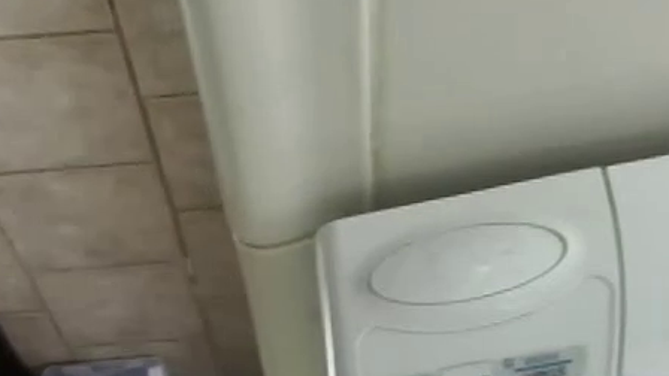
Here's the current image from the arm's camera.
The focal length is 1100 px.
The length of the glossy white oval button is what (millimeters)? Roughly is fine. 63 mm
Say the depth of the glossy white oval button. In millimeters, please. Roughly is fine. 350 mm
